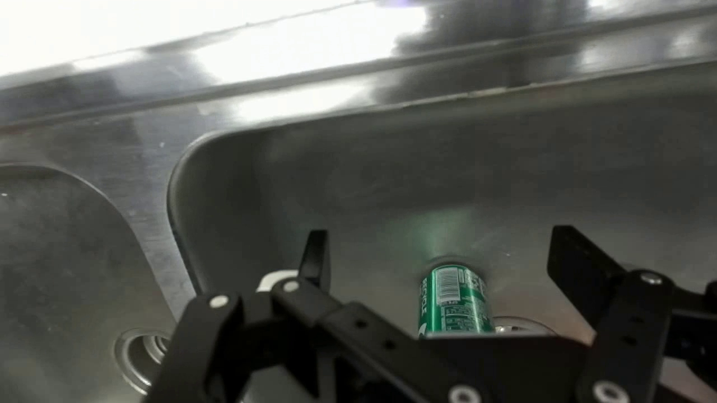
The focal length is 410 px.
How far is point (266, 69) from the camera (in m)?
0.169
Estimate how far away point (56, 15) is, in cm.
17.7
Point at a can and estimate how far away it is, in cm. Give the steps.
Position in the image: (455, 299)
Edges: (420, 301), (485, 297)
Apparent size = sqrt((485 - 420)**2 + (301 - 297)**2) = 65 px
Real size ~ 4.7 cm
Depth = focal length * real size / apparent size = 410 * 4.7 / 65 = 29.6 cm
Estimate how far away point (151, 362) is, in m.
0.472
